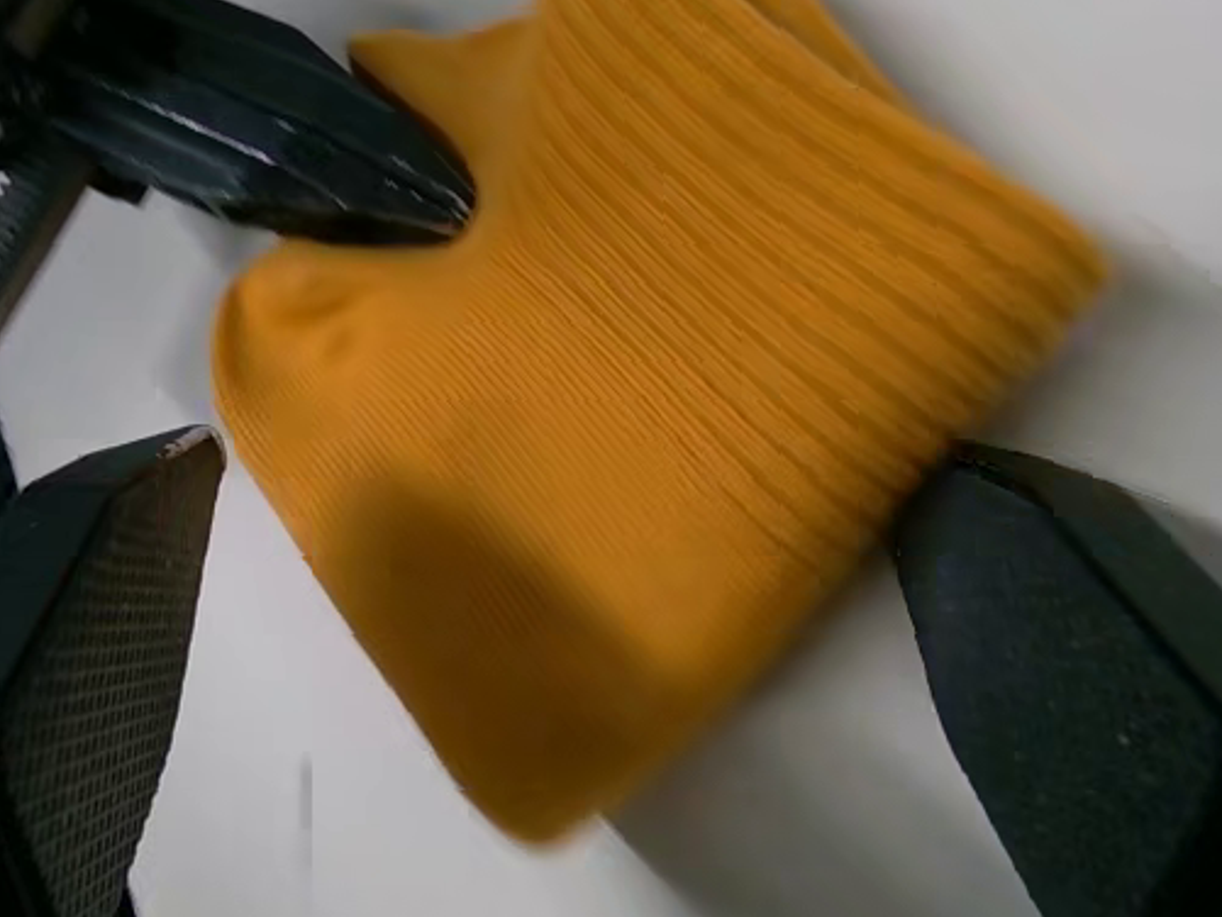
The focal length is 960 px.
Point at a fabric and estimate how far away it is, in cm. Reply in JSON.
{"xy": [579, 447], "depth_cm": 10.7}
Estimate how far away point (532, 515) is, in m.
0.109
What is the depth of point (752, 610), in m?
0.094
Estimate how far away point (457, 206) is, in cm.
14.2
